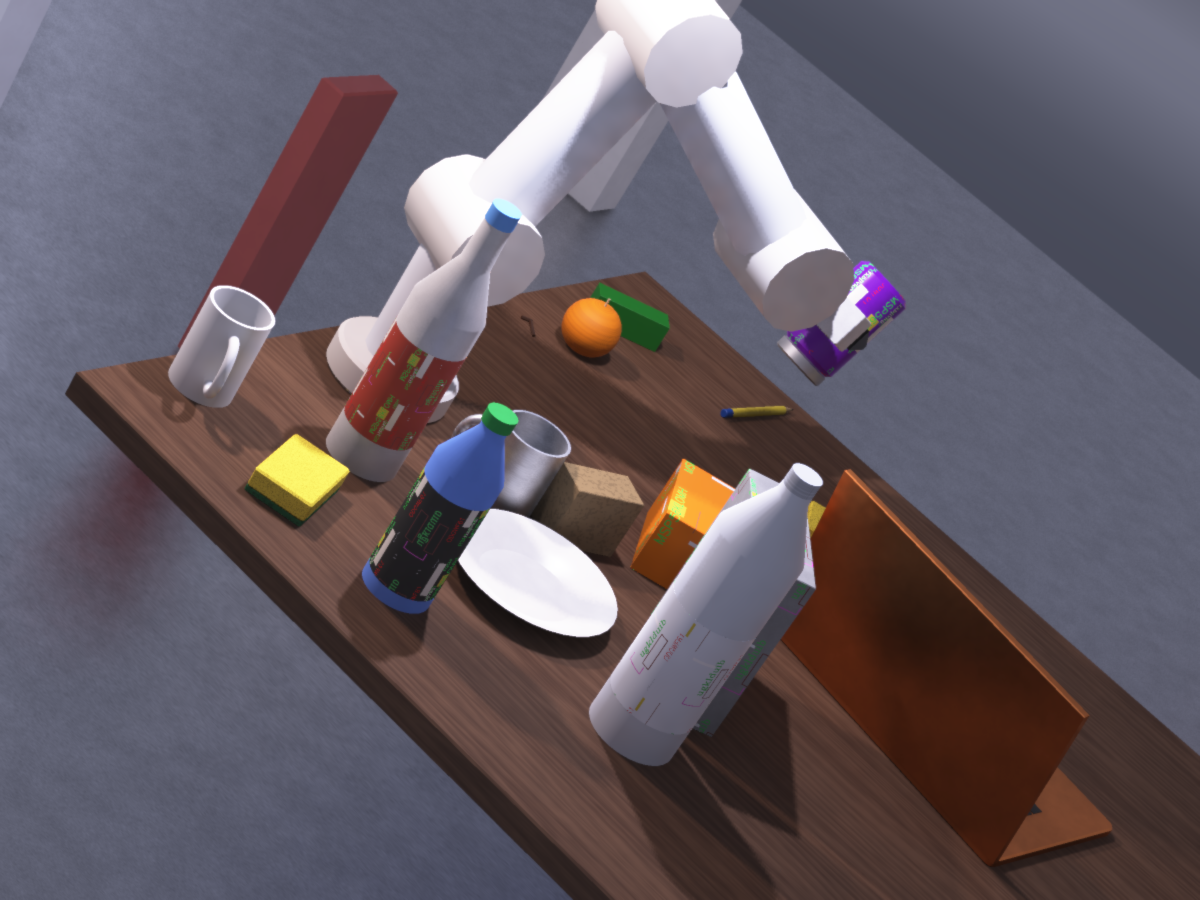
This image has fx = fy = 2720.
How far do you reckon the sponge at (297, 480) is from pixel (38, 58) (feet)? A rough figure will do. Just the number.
10
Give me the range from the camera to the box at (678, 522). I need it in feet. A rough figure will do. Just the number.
9
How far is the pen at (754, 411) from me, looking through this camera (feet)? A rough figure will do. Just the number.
10
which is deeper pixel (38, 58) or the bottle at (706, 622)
pixel (38, 58)
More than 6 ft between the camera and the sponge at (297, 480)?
Yep
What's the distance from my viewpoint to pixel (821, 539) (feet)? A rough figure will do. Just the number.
9
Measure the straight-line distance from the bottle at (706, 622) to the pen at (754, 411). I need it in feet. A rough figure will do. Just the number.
3
